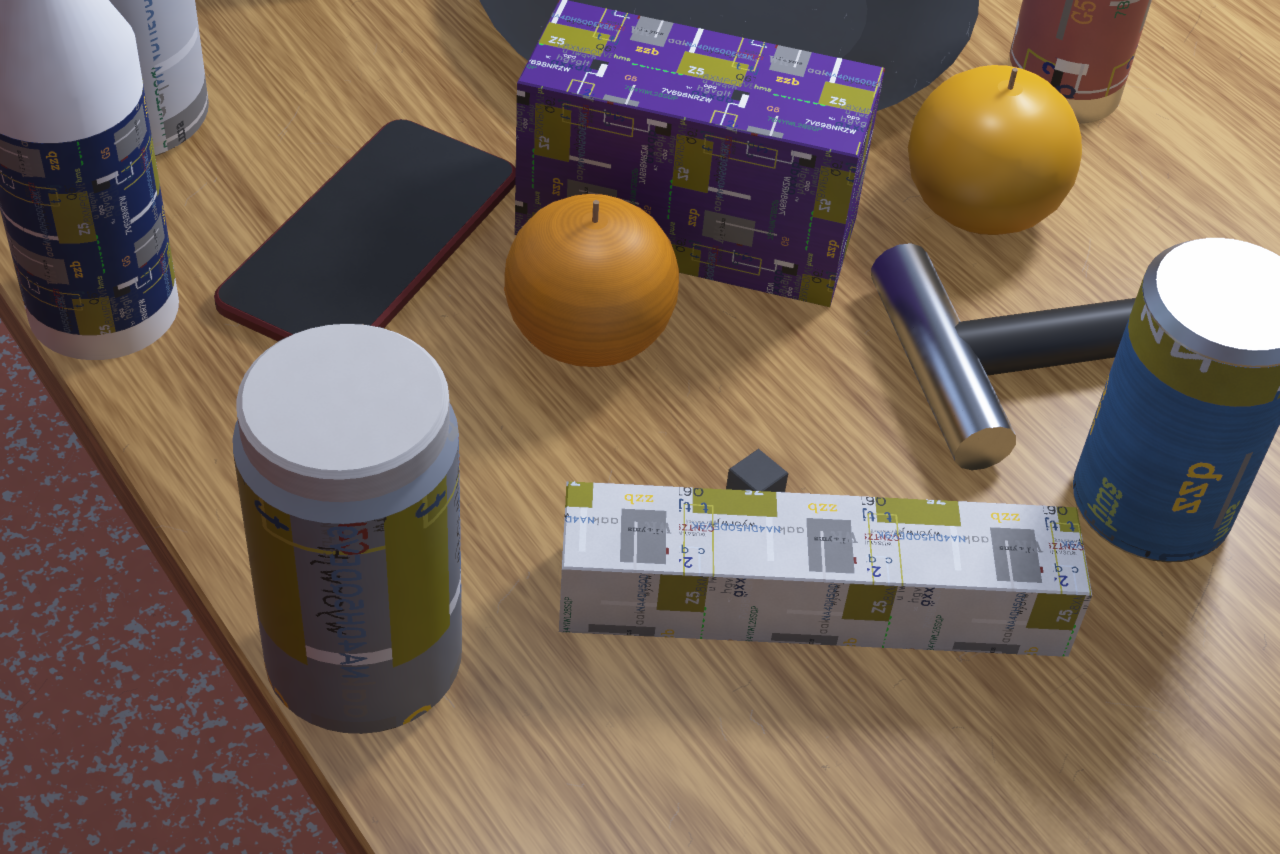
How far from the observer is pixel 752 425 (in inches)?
31.89

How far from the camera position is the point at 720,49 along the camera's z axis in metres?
0.836

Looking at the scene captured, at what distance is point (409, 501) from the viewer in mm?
608

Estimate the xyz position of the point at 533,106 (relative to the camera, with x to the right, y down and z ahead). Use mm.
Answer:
(-45, -136, 820)

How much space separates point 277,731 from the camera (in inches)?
28.11

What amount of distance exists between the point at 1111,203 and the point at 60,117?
0.484 m

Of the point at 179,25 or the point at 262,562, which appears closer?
the point at 262,562

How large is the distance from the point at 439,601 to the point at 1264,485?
36.1 cm

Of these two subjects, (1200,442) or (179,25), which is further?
(179,25)

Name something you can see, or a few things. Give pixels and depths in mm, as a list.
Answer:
- hammer (982, 350): 817 mm
- jar (352, 524): 603 mm

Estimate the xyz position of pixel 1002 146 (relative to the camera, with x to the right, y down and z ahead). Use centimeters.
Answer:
(15.9, -12.3, 84.5)

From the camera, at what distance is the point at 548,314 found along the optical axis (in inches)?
30.91

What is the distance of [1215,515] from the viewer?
0.750 m

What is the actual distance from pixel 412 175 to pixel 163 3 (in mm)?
133

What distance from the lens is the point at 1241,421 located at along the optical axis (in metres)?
0.707

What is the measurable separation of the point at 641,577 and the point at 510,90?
333 mm

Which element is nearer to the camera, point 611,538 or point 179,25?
point 611,538

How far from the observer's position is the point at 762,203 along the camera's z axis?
0.825 metres
